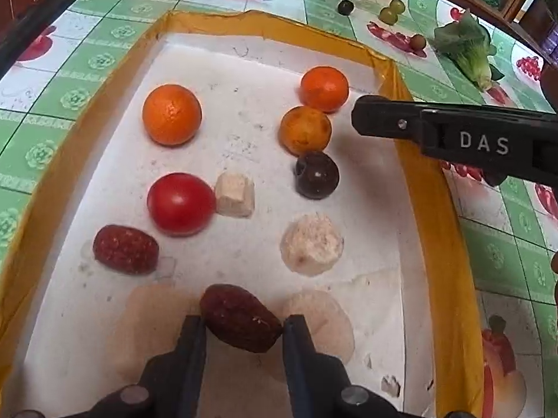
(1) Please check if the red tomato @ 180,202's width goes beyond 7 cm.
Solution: No.
